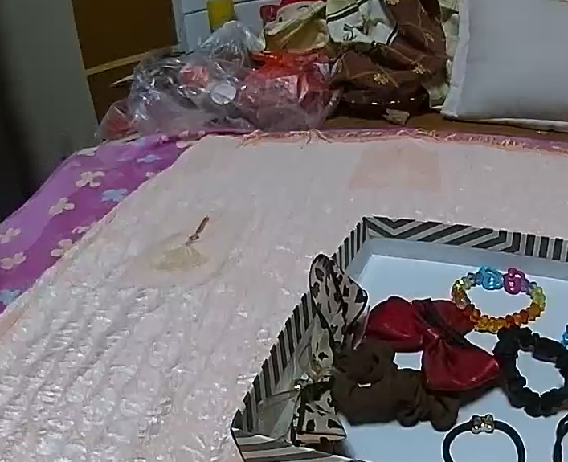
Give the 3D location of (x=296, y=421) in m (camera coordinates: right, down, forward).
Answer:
(0.004, 0.088, 0.217)

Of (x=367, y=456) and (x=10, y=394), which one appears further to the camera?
(x=10, y=394)

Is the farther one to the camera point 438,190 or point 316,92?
point 316,92

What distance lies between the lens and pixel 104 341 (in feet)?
1.238

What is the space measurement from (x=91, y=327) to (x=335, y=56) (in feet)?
2.474

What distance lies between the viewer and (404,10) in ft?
2.955

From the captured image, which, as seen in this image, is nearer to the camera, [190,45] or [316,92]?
[316,92]

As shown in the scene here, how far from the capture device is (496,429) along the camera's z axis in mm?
234

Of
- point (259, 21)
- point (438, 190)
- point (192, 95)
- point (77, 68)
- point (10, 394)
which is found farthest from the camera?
point (77, 68)

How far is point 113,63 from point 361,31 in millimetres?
760

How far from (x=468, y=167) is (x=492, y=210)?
11.2cm

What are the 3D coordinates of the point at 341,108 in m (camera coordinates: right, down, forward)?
(0.103, -0.241, 0.945)

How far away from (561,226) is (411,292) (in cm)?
18.9

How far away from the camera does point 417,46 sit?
2.963ft

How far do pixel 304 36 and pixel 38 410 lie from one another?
91.3 centimetres

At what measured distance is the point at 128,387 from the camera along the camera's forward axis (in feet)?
1.066

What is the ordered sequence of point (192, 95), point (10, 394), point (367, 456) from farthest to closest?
1. point (192, 95)
2. point (10, 394)
3. point (367, 456)

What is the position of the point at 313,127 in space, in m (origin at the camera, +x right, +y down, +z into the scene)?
(0.044, -0.175, 0.820)

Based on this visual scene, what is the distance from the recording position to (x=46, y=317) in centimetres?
42.8

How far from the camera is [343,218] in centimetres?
48.6

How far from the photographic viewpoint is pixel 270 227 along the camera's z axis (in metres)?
0.493

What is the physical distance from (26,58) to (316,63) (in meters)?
1.090

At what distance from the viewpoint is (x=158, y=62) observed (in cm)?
93.7
